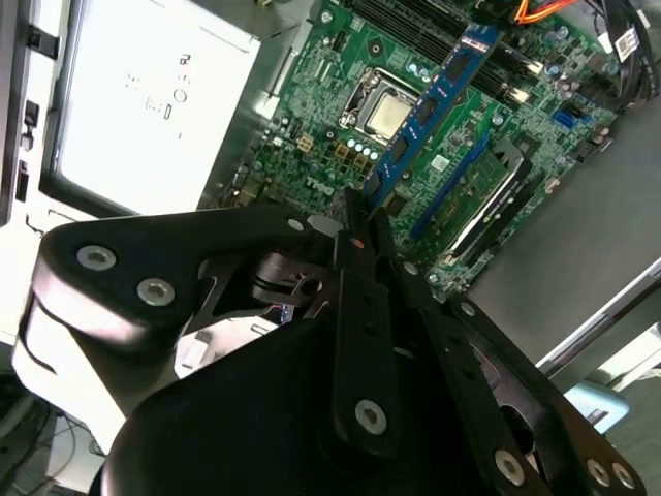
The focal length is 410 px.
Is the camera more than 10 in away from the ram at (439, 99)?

no

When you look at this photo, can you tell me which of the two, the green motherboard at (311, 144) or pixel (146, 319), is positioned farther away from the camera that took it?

the green motherboard at (311, 144)

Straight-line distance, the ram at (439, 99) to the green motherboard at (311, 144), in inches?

8.6 in

